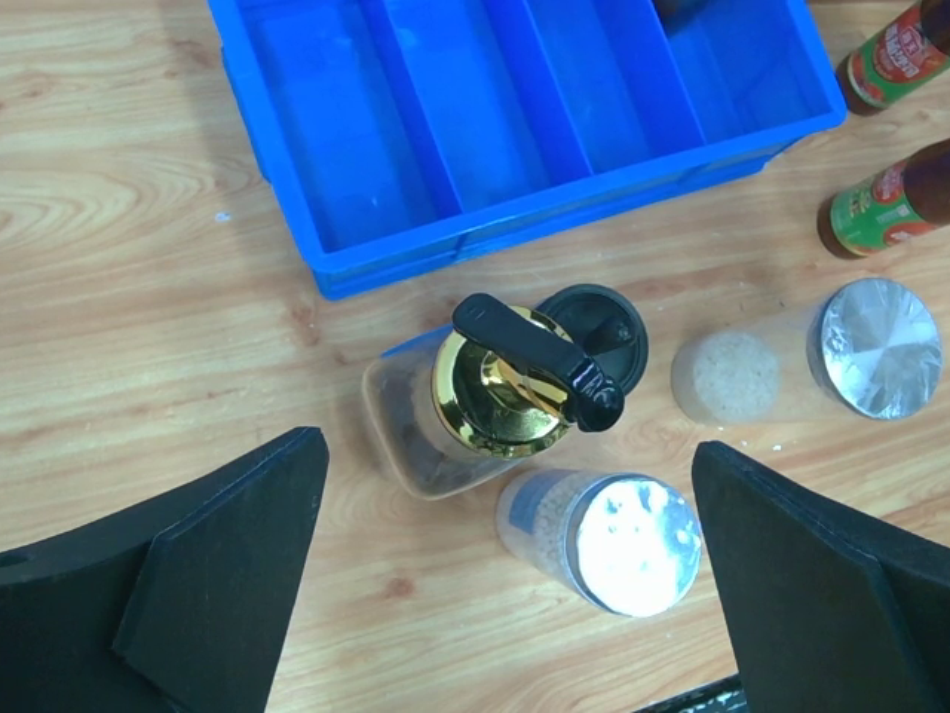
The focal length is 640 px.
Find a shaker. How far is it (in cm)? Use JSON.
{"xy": [840, 357], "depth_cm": 29.5}
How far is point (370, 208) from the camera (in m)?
0.404
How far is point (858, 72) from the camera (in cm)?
48.4
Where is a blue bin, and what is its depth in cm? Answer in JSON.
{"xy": [468, 125], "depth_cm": 42.8}
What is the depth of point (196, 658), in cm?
8.9
